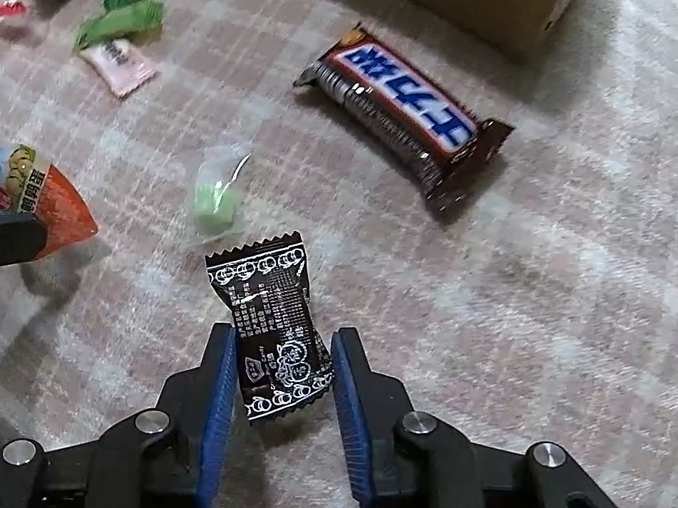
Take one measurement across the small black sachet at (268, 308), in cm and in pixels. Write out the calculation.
Real size ≈ 4.8 cm
Edge pixels: (251, 244), (297, 409)
Size in the image = sqrt((297 - 251)^2 + (409 - 244)^2) = 171 px
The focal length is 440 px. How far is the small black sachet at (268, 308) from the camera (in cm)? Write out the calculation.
Distance = focal length * real size / size in the image = 440 * 4.8 / 171 = 12.4 cm
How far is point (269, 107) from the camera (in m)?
0.165
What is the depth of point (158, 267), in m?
0.153
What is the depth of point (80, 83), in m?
0.180
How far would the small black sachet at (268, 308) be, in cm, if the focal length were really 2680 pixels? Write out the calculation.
Distance = focal length * real size / size in the image = 2680 * 4.8 / 171 = 75.2 cm
